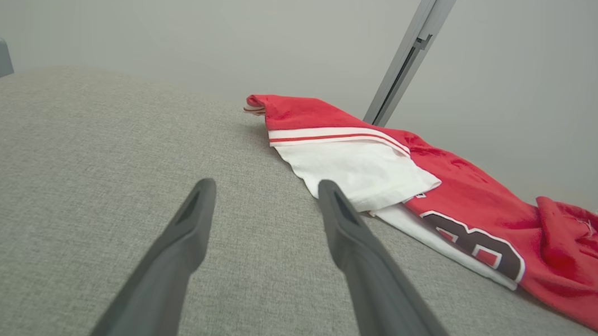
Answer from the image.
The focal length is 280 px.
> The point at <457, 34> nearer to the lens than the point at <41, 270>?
no
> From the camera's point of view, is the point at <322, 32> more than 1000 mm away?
no
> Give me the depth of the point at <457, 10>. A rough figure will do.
600 mm
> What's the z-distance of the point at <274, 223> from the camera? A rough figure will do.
214 mm
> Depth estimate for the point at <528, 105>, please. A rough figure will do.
719 mm
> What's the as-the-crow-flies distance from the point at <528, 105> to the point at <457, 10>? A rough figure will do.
320 mm
